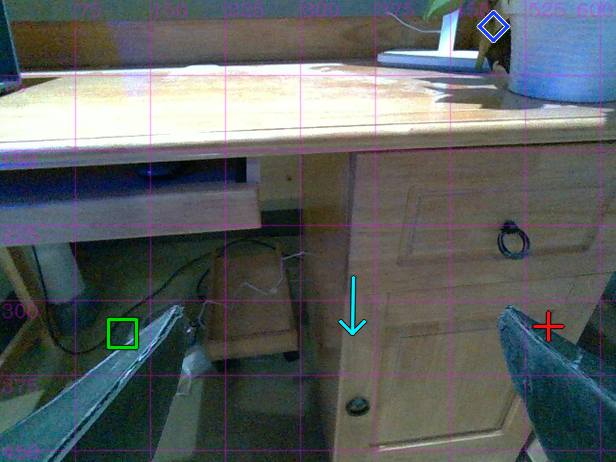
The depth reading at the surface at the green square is 126 centimeters.
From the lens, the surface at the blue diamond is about 53 centimeters away.
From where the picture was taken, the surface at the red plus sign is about 59 centimeters away.
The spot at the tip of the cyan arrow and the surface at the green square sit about 100 centimeters from each other.
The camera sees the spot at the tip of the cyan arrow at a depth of 55 centimeters.
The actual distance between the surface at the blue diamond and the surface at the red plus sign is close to 45 centimeters.
